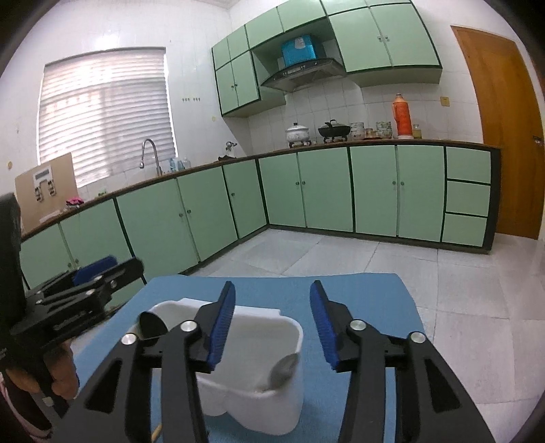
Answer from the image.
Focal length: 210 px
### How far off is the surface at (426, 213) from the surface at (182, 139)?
2.29 meters

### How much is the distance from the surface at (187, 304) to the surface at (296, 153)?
1.70 meters

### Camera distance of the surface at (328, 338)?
0.07 meters

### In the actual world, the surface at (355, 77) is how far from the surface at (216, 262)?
1.94 meters

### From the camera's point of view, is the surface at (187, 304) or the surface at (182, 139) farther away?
The surface at (182, 139)

